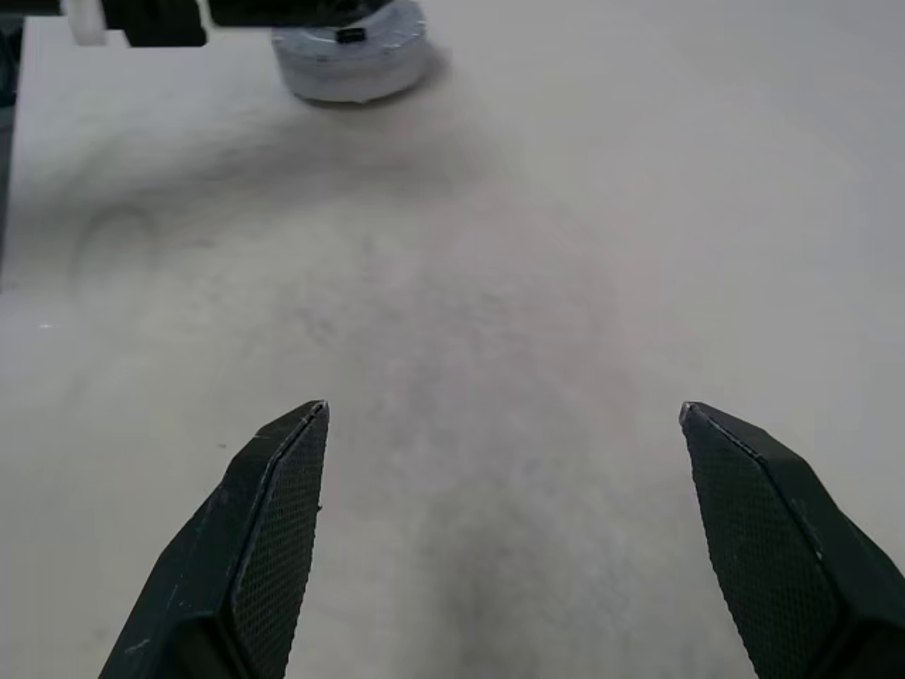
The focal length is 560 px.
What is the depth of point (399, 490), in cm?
16.5
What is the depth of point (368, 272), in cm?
22.4
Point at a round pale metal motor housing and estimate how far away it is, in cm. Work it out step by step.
Position in the image: (375, 57)
Endpoints: (281, 74), (425, 40)
Apparent size = √((425 - 281)² + (74 - 40)²) = 148 px
Physical size ≈ 8.1 cm
Distance = focal length · physical size / apparent size = 560 · 8.1 / 148 = 30.6 cm
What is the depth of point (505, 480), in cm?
16.7
